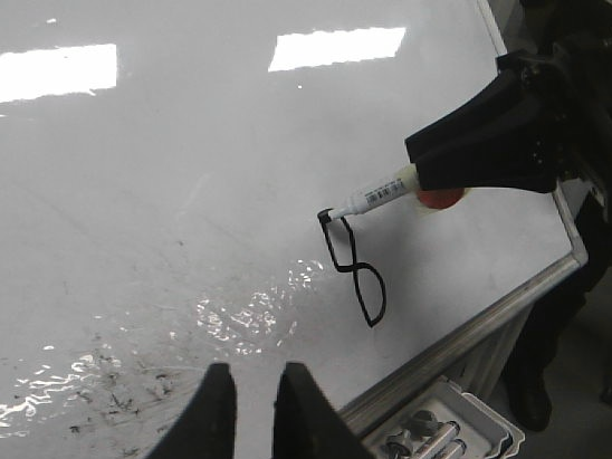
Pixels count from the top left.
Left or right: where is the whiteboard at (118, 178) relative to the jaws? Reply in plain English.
Horizontally, the whiteboard is offset from the gripper to the left.

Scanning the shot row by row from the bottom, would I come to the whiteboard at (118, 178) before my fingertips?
No.

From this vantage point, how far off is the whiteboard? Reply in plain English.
From the viewpoint of this photo, the whiteboard is 27 cm away.

